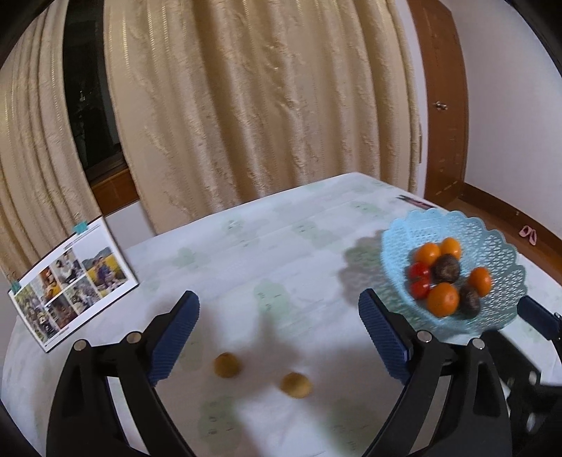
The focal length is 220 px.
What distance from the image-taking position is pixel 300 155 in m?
0.655

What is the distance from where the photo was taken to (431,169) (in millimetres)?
1276

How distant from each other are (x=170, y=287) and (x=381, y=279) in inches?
12.42

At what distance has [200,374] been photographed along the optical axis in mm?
186

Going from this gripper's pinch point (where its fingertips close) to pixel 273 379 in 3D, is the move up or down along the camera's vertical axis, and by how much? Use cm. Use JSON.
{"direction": "down", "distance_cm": 11.0}

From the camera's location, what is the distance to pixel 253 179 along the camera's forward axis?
0.627 metres

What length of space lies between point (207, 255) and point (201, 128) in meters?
0.337

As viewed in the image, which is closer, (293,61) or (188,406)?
(188,406)

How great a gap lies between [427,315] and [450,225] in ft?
0.633

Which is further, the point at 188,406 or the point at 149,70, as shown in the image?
the point at 149,70

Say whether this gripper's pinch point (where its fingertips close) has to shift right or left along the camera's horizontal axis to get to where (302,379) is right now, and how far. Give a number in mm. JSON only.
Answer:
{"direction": "right", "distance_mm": 22}

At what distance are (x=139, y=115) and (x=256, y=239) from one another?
19.44 inches

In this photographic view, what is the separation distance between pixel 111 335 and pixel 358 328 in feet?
1.152

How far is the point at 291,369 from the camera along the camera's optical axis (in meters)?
0.183

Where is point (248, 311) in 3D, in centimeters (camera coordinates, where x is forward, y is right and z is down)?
(25.5, -3.8, 9.9)

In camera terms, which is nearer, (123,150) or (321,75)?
(123,150)

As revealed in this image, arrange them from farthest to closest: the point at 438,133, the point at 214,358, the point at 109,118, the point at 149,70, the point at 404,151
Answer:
the point at 438,133, the point at 404,151, the point at 109,118, the point at 149,70, the point at 214,358

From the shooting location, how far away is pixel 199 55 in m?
0.463

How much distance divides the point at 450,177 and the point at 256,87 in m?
1.910

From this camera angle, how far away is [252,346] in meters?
0.212

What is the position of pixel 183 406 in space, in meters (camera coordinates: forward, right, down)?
(0.152, -0.098, 0.180)

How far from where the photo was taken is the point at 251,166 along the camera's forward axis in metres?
0.604

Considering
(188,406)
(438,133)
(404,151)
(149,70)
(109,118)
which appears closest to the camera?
(188,406)

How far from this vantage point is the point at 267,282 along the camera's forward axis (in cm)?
29.2

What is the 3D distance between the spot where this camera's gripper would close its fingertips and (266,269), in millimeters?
186

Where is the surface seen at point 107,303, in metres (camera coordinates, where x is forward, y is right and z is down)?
(0.282, -0.308, 0.128)

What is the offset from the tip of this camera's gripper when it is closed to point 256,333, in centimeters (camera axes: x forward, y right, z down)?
(9.6, -2.4, 8.1)
